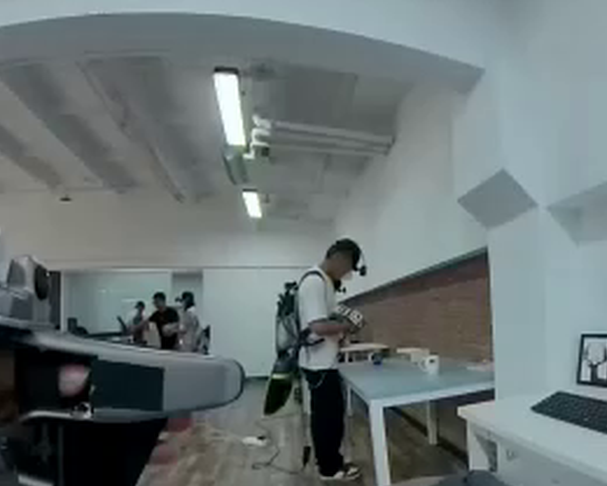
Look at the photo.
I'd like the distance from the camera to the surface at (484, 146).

1.34 m

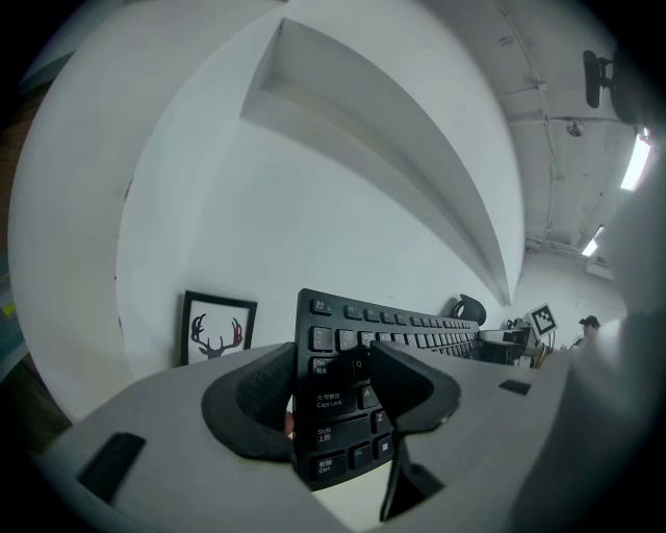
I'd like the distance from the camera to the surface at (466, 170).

0.39 m

